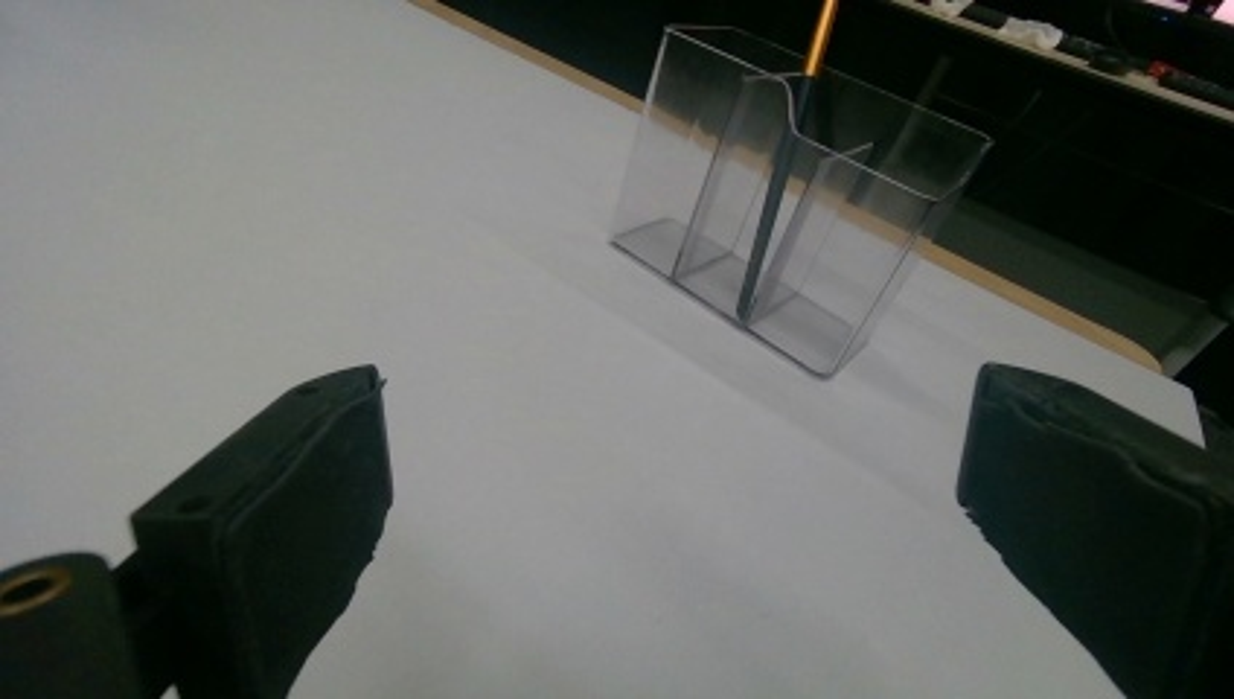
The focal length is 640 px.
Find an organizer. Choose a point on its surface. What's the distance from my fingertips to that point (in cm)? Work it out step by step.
Where the fingertips would meet: at (665, 386), depth ≈ 11.2 cm
Organizer: at (790, 187), depth ≈ 24.7 cm
Forward = object depth − fingertip depth = 24.7 − 11.2 = 13.5 cm
Right of the fingertips ≈ 5.9 cm
Down from the fingertips ≈ -6.9 cm
Straight-line distance = √(forward² + right² + down²) = √(13.5² + 5.9² + (-6.9)²) = 16.3 cm
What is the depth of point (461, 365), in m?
0.223
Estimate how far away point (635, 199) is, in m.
0.298
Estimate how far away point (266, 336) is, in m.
0.209
